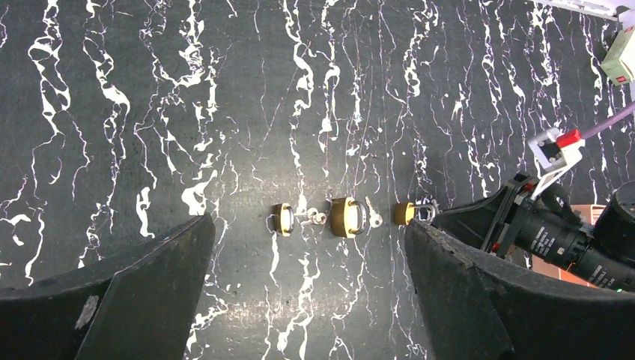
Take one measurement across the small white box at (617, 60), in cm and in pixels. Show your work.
True size ≈ 10.2 cm
Edge pixels: (617, 35), (617, 85)
Size in the image = 85 - 35 = 50 px
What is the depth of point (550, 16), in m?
0.597
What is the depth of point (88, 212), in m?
0.328
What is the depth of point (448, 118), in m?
0.494
